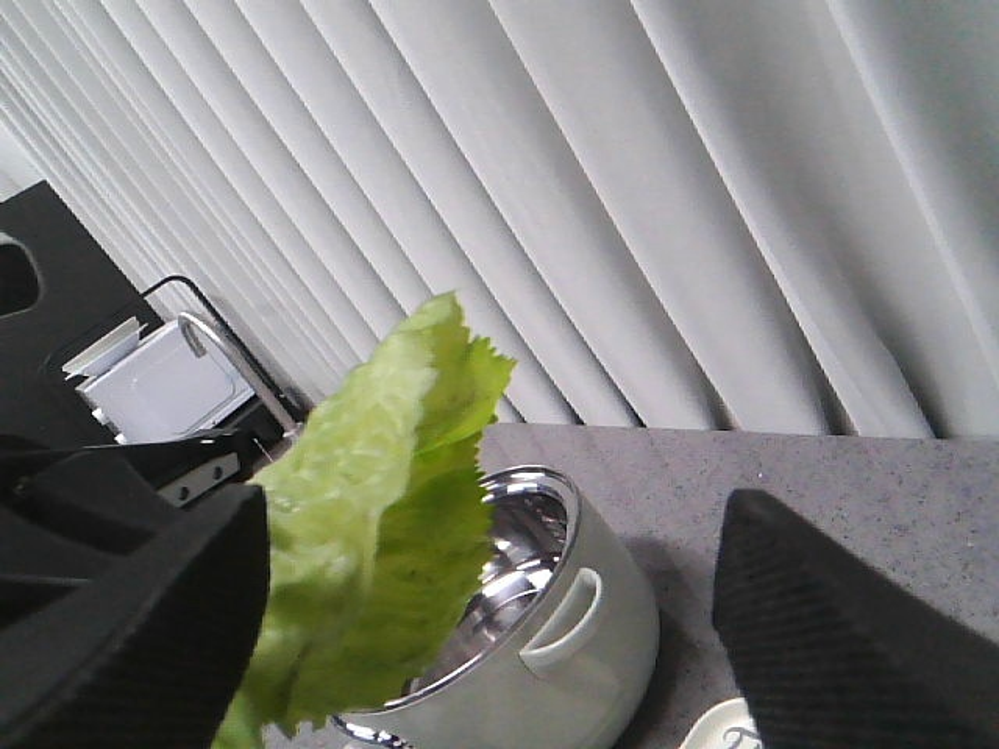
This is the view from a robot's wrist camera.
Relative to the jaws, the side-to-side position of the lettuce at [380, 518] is 2 cm left.
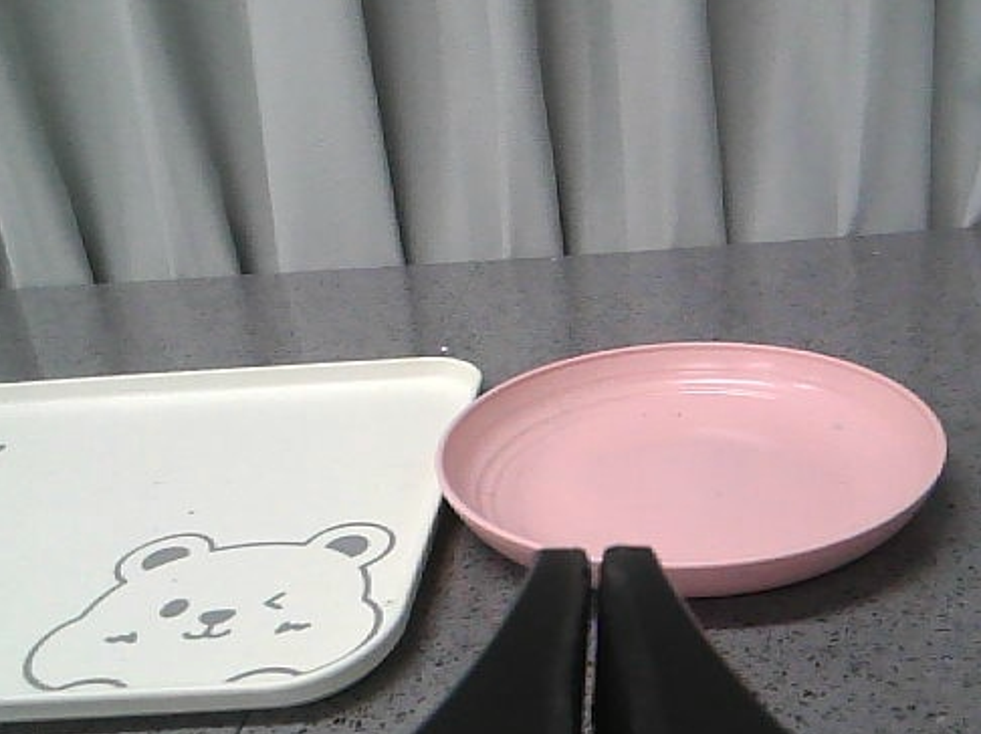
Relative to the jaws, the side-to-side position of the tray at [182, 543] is 16 cm left.
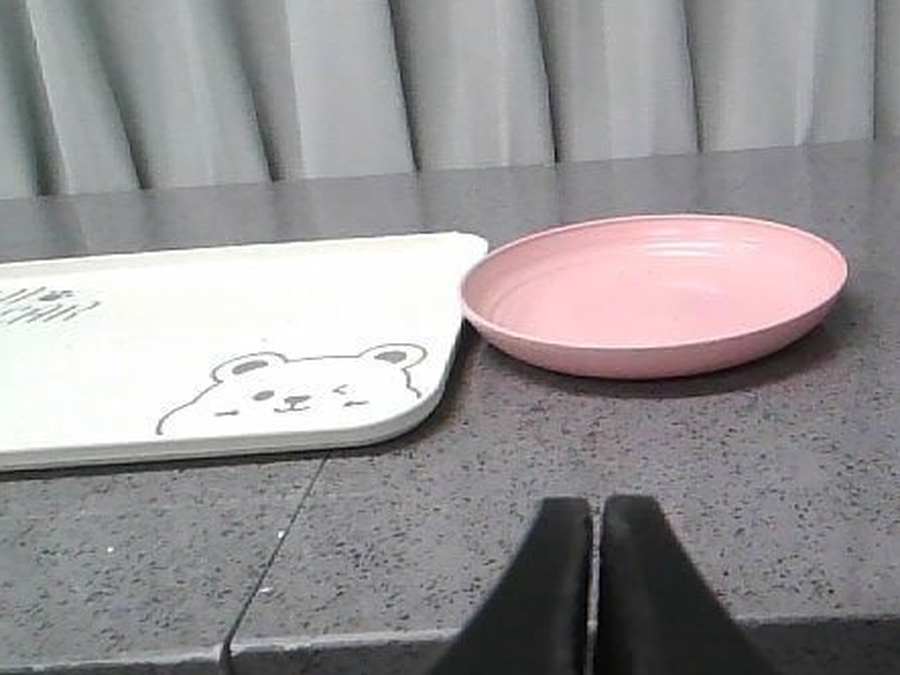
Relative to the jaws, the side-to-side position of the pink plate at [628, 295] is 2 cm right.
